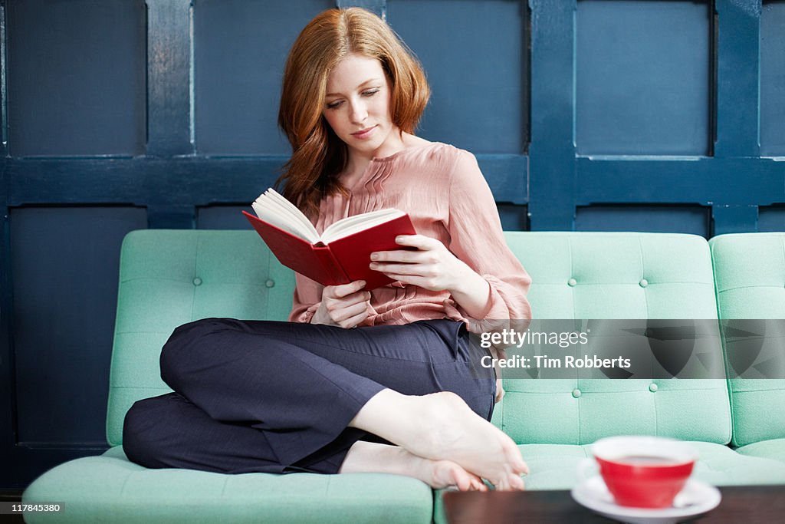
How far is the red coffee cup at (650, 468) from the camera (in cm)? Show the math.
Opposite edges: (593, 458), (697, 458)
Physical size ≈ 9.7 cm
Apparent size = 697 − 593 = 104 px
Focal length ≈ 690 px
Distance = focal length × physical size ÷ apparent size = 690 × 9.7 ÷ 104 = 64.4 cm
